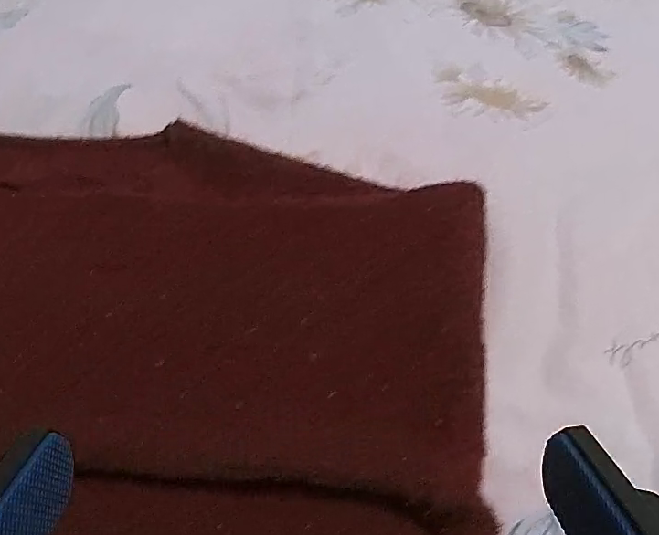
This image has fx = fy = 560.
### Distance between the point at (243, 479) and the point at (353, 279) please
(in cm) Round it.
11 cm

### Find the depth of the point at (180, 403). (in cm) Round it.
22 cm

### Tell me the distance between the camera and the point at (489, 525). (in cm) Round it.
20 cm

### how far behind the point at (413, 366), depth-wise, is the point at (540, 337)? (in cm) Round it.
4 cm

